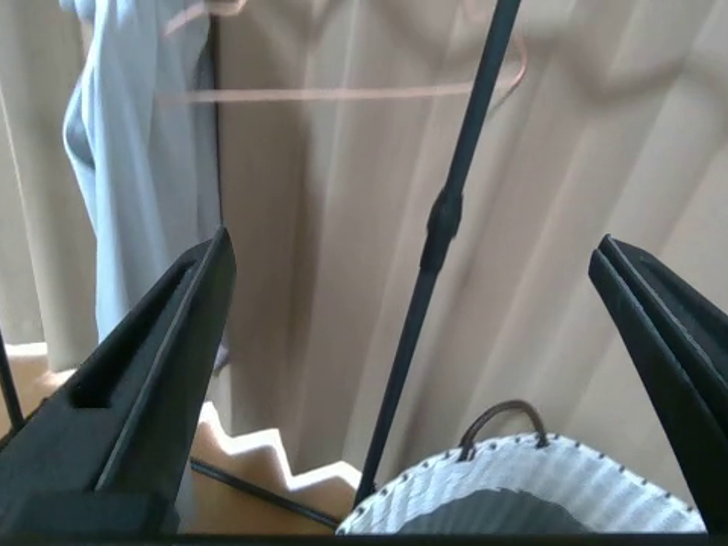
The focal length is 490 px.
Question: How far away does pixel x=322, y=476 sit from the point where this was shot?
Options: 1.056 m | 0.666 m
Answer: 1.056 m

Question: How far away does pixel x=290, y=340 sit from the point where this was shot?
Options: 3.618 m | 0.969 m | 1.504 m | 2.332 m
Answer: 0.969 m

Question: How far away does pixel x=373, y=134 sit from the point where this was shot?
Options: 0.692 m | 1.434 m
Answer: 0.692 m

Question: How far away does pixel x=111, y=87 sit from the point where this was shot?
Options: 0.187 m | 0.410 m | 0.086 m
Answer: 0.410 m

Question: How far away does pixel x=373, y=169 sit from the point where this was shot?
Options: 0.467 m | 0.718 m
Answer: 0.718 m

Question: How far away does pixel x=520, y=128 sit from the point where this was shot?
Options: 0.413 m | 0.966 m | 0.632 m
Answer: 0.632 m

